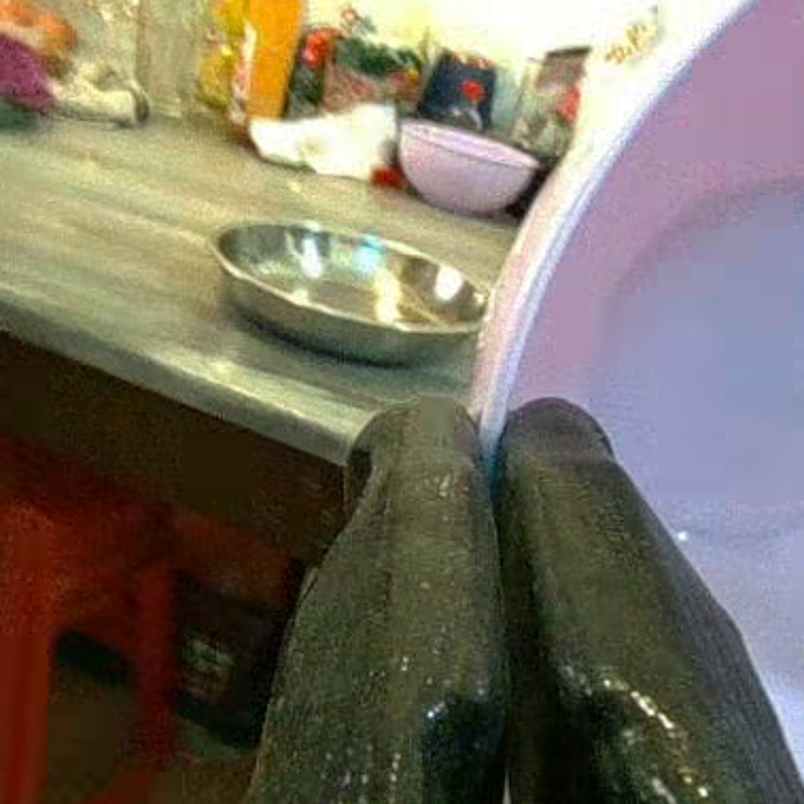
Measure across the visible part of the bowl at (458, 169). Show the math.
Real size ≈ 12.2 cm
Edges: (399, 153), (522, 188)
Size in pixels = √((522 − 399)² + (188 − 153)²) = 128 px
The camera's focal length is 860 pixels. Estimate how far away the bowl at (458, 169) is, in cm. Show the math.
Depth = focal length × real size / size in pixels = 860 × 12.2 / 128 = 82.0 cm
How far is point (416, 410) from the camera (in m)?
0.089
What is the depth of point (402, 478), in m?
0.075
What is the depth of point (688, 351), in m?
0.134
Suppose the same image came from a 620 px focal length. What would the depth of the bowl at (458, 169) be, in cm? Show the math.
Depth = focal length × real size / size in pixels = 620 × 12.2 / 128 = 59.1 cm
